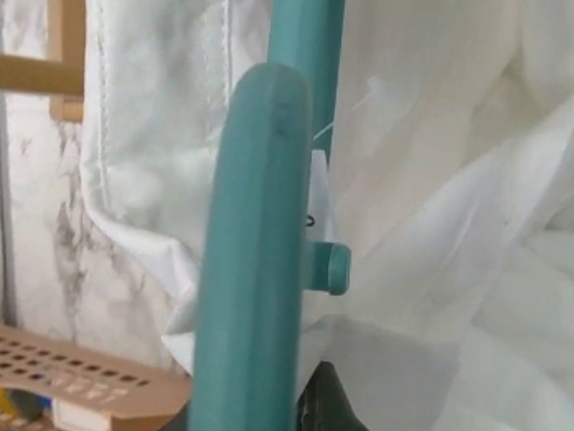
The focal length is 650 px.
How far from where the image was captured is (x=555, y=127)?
0.860ft

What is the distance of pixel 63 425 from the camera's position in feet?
1.813

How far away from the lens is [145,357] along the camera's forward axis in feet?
1.816

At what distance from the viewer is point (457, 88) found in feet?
0.936

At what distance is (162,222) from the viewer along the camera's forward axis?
141 mm

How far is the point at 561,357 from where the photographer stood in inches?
14.16

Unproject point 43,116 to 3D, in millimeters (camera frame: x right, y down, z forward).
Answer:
(-214, -86, 588)

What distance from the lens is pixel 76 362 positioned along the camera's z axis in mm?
562

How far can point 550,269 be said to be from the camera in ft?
1.245

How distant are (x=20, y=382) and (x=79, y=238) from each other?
13.5 cm

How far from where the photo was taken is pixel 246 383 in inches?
2.60

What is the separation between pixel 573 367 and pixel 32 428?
48.8cm

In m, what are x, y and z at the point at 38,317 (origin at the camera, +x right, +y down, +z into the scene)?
(-0.239, 0.099, 0.620)

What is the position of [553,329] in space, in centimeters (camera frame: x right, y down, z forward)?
(15.5, 6.6, 36.6)

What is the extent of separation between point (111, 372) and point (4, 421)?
0.510ft

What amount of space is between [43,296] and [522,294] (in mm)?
440

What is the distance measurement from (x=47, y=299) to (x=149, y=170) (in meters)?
0.517

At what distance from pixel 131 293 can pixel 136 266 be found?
25mm
